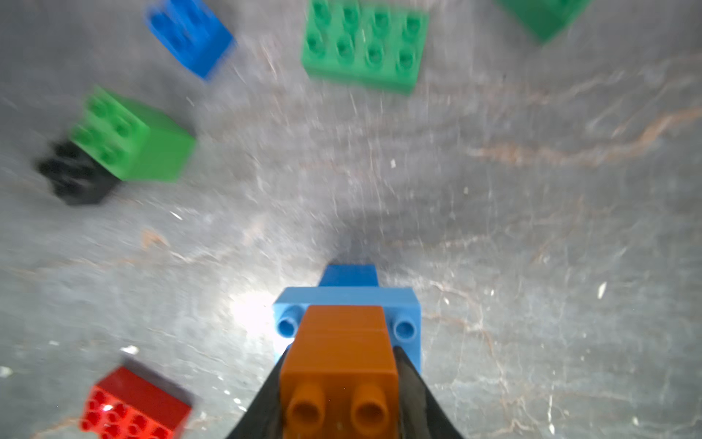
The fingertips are 6.8 cm off the table.
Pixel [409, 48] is 2.1 cm above the table.
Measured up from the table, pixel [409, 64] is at 2.0 cm.
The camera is 15.8 cm above the table.
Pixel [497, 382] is 0.0 cm above the table.
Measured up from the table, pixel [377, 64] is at 2.2 cm.
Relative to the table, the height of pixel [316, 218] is 0.0 cm.
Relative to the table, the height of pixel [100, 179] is 1.6 cm.
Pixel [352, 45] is 2.2 cm above the table.
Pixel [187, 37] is 2.0 cm above the table.
